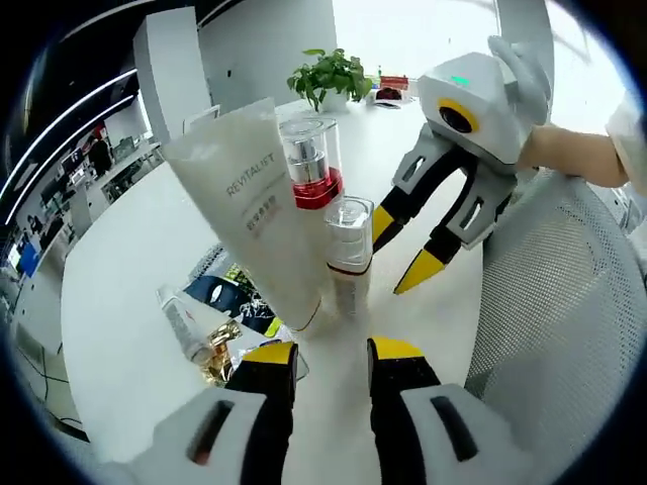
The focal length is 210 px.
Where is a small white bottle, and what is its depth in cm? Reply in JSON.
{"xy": [349, 216], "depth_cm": 12.2}
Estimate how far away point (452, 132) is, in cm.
11.3
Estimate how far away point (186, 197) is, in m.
0.421
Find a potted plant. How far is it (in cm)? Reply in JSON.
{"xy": [336, 80], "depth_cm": 70.9}
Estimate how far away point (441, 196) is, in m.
0.327
